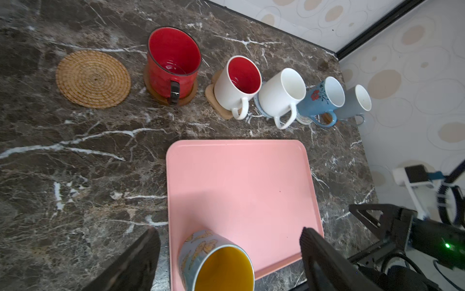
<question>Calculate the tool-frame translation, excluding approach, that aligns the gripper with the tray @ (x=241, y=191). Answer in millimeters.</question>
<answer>In the gripper frame, pointing the fingers straight at the tray @ (x=241, y=191) calls for a shift of 28 millimeters to the right and 161 millimeters down.</answer>
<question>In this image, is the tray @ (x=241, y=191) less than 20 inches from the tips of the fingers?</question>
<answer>Yes.</answer>
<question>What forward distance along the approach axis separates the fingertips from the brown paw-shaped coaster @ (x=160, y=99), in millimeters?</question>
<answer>That'd be 272 millimeters.</answer>
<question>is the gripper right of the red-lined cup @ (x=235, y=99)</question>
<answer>No.</answer>
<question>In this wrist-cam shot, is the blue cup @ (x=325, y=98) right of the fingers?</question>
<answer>Yes.</answer>
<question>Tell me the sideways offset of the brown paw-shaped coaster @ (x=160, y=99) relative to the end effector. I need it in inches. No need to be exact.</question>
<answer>Probably 5 inches to the left.</answer>
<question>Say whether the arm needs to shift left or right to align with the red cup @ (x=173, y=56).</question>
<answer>From what I can see, left.</answer>
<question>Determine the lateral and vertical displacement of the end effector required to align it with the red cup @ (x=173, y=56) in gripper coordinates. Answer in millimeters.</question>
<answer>The gripper should go 112 millimeters to the left and 91 millimeters up.</answer>
